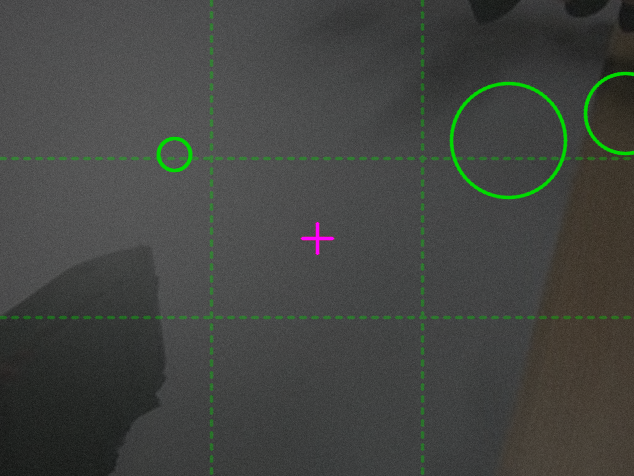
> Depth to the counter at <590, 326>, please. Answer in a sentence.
I'd say 196 mm.
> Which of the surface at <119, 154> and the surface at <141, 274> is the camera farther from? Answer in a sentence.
I think the surface at <119, 154>.
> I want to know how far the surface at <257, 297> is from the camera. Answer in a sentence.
The surface at <257, 297> sits about 170 mm away.
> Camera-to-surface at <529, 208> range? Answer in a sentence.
That's 213 mm.
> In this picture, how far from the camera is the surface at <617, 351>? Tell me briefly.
189 mm.
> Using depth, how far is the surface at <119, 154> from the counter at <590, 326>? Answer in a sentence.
That's roughly 192 mm.
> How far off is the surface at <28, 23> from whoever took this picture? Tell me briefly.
Around 274 mm.
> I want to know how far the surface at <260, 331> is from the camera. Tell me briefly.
Roughly 161 mm from the viewpoint.
